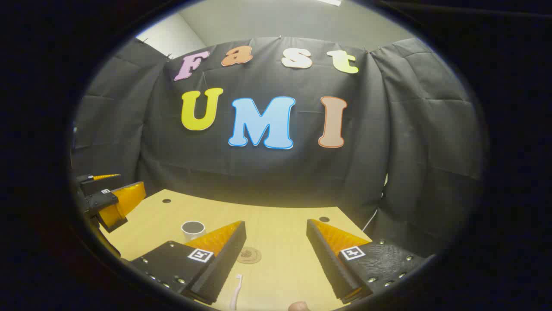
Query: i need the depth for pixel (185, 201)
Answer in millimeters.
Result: Estimated at 613 mm.
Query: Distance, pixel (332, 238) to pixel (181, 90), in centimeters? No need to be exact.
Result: Around 113 cm, point to point.
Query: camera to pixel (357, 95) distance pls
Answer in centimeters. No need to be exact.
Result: Maybe 66 cm.
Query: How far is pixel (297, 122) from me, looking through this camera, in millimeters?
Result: The camera is 689 mm from pixel (297, 122).
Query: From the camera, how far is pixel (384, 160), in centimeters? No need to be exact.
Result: Around 64 cm.
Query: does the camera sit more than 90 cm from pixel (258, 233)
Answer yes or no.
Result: no
